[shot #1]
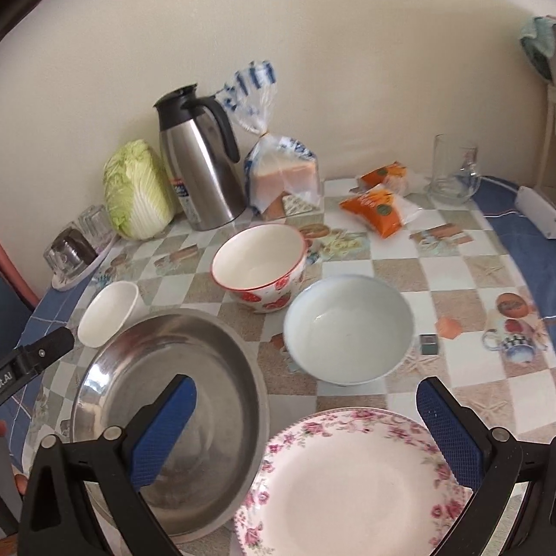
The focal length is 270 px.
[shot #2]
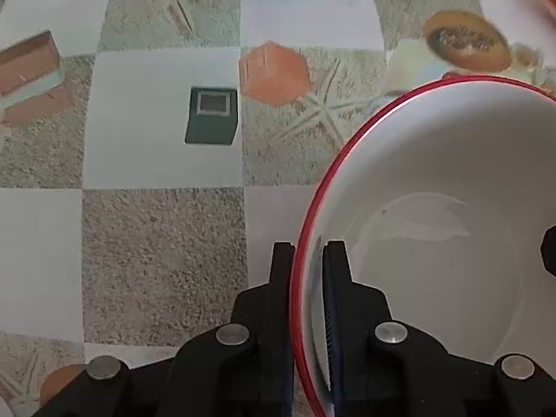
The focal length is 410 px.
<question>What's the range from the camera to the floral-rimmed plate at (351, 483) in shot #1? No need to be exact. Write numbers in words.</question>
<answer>Eighteen centimetres.</answer>
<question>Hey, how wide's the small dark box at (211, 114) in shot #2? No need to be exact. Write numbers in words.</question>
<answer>Two centimetres.</answer>
